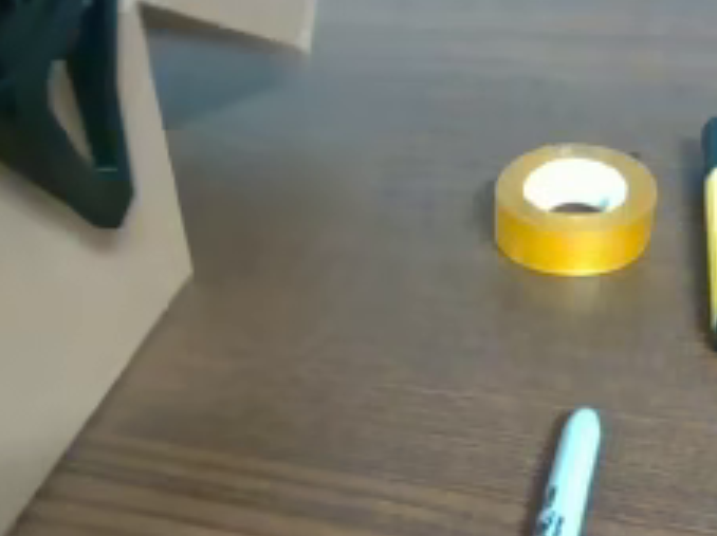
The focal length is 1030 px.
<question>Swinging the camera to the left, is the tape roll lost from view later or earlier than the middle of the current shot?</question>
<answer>earlier</answer>
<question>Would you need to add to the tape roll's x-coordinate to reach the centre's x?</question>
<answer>no</answer>
